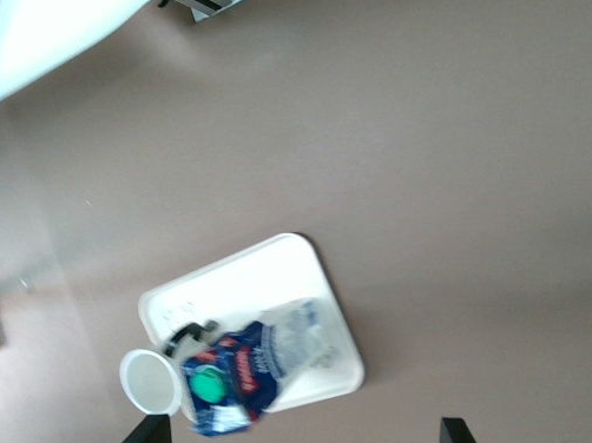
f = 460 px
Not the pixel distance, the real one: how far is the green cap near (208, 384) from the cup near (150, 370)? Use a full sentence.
The vector from the green cap near (208, 384) to the cup near (150, 370) has a length of 0.272 m.
